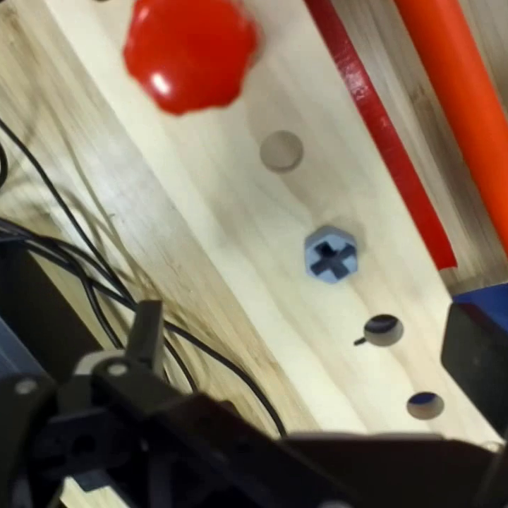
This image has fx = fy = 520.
Starting at the wooden plank seen at (252, 219) in the picture, which direction, right or left, leads horizontally to the orange-red rod seen at (497, 157)?
Right
If this shot were displayed mirrored, like a selfie preview, is the wooden plank seen at (252, 219) on the right or left of the grey cross-slotted hex bolt seen at (331, 255)?
Right
A speaker who always confuses left and right asks for 'the left one' of the red fluted handle seen at (190, 56) and the grey cross-slotted hex bolt seen at (331, 255) in this picture. Which do they actually want, the grey cross-slotted hex bolt seen at (331, 255) or the red fluted handle seen at (190, 56)?
The grey cross-slotted hex bolt
If the arm was aimed at the red fluted handle seen at (190, 56) but stopped at the orange-red rod seen at (497, 157), on which side of its target did it miss, right or left?
Right
